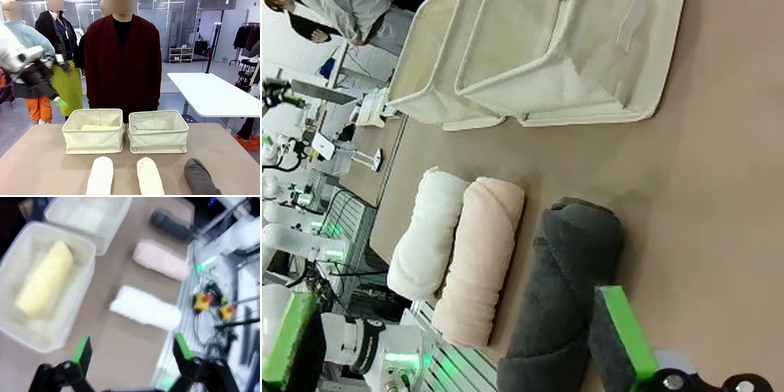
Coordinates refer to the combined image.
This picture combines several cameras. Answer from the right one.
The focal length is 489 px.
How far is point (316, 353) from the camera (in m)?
0.124
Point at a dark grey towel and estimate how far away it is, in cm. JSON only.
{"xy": [561, 300], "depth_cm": 41.7}
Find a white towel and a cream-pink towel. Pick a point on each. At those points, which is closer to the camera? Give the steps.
White towel: at (424, 231), depth ~ 75.7 cm
Cream-pink towel: at (479, 259), depth ~ 59.3 cm
Comparison: 59.3 < 75.7
Closer to the camera: cream-pink towel
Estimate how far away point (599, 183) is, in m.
0.516
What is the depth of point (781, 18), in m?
0.344
